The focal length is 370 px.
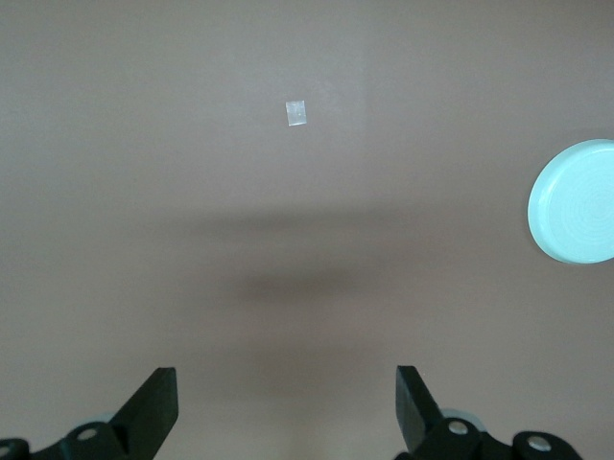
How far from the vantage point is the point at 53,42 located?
467mm

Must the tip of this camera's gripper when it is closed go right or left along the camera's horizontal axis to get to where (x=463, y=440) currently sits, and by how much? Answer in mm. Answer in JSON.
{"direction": "right", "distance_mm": 51}

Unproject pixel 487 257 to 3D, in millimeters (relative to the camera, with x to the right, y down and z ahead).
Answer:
(260, 34, 542)

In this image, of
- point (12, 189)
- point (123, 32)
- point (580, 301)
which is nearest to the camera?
point (123, 32)

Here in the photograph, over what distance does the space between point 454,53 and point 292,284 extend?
38.2cm

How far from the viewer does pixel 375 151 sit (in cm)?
50.7

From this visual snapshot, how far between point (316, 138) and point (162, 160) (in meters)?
0.210

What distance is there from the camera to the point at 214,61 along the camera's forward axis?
477 millimetres

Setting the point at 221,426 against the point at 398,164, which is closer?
the point at 398,164

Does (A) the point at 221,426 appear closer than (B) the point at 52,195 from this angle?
No

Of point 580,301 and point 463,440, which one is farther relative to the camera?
point 580,301

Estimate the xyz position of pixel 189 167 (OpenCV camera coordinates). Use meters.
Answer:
(-0.164, -0.091, 0.504)

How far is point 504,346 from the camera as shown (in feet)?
1.882

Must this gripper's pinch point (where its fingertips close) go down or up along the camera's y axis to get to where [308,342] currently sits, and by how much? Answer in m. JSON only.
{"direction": "down", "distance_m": 0.102}

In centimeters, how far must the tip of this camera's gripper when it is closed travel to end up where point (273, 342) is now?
41.3

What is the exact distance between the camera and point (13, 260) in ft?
1.721

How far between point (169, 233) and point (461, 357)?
47.9 cm

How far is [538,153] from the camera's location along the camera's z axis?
1.681 feet

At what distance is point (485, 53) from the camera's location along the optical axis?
0.483 metres

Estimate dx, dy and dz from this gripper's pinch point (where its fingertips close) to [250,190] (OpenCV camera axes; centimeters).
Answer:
(-7.1, -12.3, 34.8)

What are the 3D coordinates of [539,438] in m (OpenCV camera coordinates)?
(0.060, 0.053, 0.096)

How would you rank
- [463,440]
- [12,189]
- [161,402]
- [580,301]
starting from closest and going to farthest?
[463,440] < [161,402] < [12,189] < [580,301]

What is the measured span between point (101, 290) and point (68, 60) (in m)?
0.312

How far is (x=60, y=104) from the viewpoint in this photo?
483 mm

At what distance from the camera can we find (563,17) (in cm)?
47.6

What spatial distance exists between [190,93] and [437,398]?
58.4 cm

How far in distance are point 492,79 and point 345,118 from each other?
0.202m
